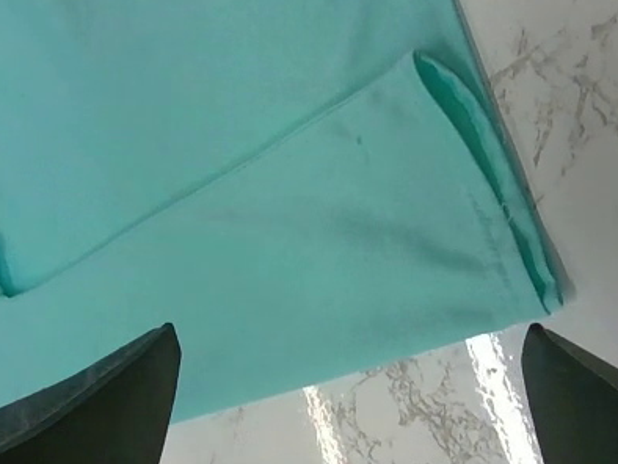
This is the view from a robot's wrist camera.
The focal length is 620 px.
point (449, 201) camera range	10 inches
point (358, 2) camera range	11 inches
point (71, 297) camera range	16 inches
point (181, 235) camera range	14 inches
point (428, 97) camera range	10 inches
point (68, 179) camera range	16 inches
